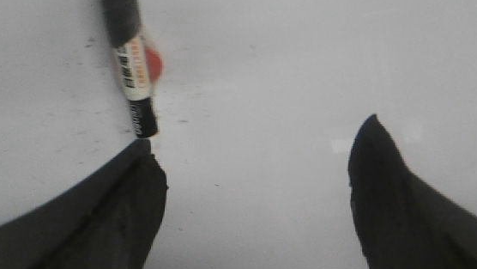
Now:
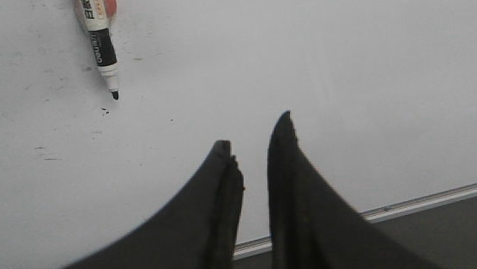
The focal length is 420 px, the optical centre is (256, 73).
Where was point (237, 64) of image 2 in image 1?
[296, 130]
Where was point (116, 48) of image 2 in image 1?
[158, 112]
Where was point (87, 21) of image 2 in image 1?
[126, 90]
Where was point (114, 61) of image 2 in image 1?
[155, 131]
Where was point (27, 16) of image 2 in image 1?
[60, 75]
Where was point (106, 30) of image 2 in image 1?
[148, 99]
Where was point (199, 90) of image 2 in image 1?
[250, 156]
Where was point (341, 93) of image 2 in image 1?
[418, 164]
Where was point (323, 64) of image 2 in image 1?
[399, 133]
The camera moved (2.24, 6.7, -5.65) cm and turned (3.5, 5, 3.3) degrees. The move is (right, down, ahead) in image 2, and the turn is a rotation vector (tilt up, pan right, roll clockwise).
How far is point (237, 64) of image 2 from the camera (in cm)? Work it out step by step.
Same point in image 1: (296, 130)
Lens distortion: small
Without the rotation = (296, 130) rotated by (-3.5, -5, -3.3) degrees = (263, 155)
Shift in y = 155 - 64 = 91 px
Pixels from centre = 155 - 73 = 82 px
Depth = (focal length * move down - pixels from centre * move ahead) / shift = (420 * 6.7 - 82 * (-5.65)) / 91 = (2814 - (-463.3)) / 91 = 3277.3 / 91 = 36.0 cm
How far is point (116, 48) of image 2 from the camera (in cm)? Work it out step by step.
Same point in image 1: (158, 112)
Lens distortion: small
Without the rotation = (158, 112) rotated by (-3.5, -5, -3.3) degrees = (121, 146)
Shift in y = 146 - 48 = 98 px
Pixels from centre = 146 - 73 = 73 px
Depth = (focal length * move down - pixels from centre * move ahead) / shift = (420 * 6.7 - 73 * (-5.65)) / 98 = (2814 - (-412.45)) / 98 = 3226.45 / 98 = 32.9 cm
